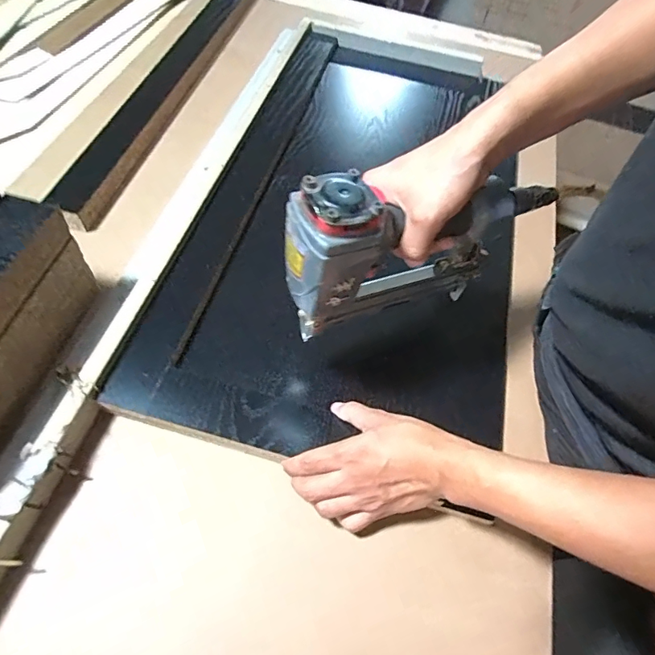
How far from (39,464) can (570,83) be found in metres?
0.520

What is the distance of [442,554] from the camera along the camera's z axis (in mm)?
428

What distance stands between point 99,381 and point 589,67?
0.488 metres

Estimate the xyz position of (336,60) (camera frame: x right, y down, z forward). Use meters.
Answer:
(0.017, -0.476, 0.817)

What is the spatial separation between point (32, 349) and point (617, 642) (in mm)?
1484

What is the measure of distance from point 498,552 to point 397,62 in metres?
0.805

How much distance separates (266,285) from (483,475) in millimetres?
332

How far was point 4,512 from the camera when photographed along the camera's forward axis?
37.1 cm

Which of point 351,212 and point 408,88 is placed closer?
point 351,212

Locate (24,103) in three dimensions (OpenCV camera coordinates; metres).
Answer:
(-0.479, -0.354, 0.724)

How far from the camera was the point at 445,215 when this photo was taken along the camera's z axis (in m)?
0.337

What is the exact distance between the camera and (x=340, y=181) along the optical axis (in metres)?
0.323

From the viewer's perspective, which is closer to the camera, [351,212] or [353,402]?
[351,212]

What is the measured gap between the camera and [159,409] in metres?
0.447

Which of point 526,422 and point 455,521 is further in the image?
point 526,422

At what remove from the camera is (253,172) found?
64.6 cm

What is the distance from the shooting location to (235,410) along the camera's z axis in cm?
45.5

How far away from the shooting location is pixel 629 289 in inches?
11.32

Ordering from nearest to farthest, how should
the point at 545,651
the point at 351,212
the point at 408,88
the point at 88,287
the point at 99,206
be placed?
1. the point at 351,212
2. the point at 545,651
3. the point at 88,287
4. the point at 99,206
5. the point at 408,88

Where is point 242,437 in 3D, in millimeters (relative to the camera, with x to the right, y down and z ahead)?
(-82, 106, 440)

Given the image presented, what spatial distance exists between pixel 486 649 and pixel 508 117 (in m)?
0.434

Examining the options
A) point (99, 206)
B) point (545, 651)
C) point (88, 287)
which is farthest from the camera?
point (99, 206)

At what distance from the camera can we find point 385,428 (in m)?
0.411
